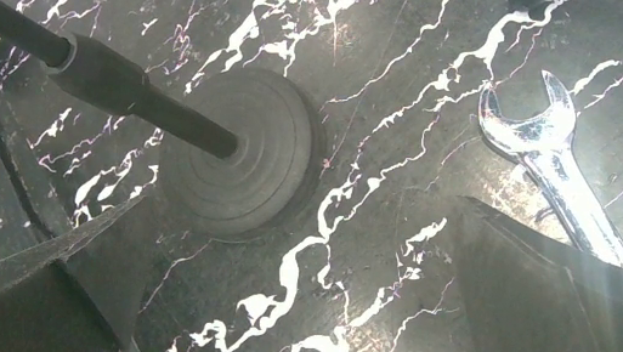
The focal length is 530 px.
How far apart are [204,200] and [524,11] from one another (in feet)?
0.702

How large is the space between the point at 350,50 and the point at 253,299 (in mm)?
160

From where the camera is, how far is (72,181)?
380 mm

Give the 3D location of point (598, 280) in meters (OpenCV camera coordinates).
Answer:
(0.046, 0.017, 0.085)

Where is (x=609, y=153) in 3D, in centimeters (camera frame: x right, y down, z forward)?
(14.7, -1.1, 25.9)

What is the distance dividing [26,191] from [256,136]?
20.3 cm

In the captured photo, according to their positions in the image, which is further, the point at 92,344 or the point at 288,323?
the point at 288,323

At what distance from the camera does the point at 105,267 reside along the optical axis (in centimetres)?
11.3

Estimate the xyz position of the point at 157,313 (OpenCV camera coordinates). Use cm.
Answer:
(-9.5, 8.5, 33.0)

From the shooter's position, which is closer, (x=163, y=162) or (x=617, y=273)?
(x=617, y=273)

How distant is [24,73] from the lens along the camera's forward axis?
0.426 m

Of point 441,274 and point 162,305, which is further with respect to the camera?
point 162,305

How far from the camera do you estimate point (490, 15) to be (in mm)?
295

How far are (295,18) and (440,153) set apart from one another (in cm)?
13.3

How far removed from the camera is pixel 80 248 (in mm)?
102

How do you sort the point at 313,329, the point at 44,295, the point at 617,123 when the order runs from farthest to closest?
the point at 313,329
the point at 617,123
the point at 44,295

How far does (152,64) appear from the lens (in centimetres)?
37.7

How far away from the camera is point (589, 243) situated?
251 millimetres

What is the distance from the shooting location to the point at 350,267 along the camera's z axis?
293 mm

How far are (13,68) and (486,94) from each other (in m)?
0.378

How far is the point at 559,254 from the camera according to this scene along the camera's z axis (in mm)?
98

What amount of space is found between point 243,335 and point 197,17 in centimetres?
22.0

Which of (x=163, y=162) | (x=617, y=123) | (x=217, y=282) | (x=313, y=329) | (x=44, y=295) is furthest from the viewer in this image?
(x=163, y=162)
